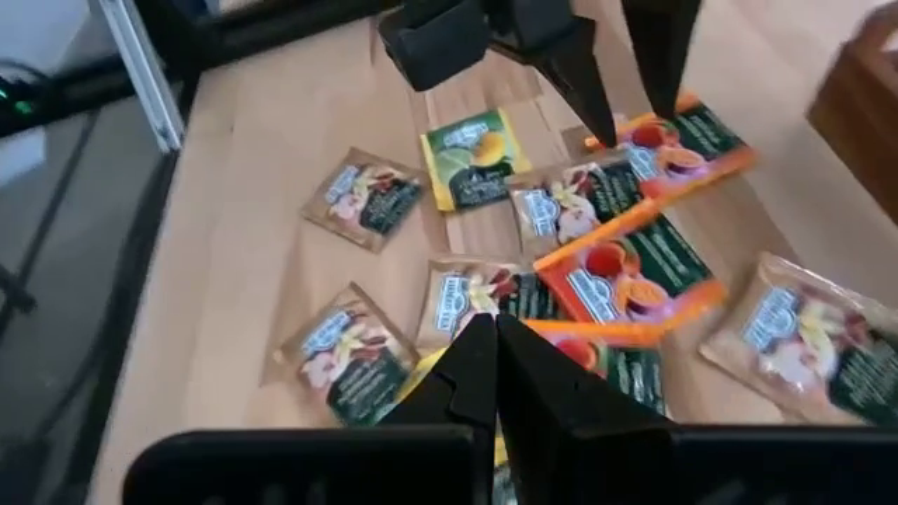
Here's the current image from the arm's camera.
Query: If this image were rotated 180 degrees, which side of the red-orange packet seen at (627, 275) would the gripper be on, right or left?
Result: right
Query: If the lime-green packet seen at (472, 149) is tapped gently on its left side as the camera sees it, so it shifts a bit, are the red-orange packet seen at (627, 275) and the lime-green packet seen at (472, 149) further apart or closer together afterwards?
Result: closer together
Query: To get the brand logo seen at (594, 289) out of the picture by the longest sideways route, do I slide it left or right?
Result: left
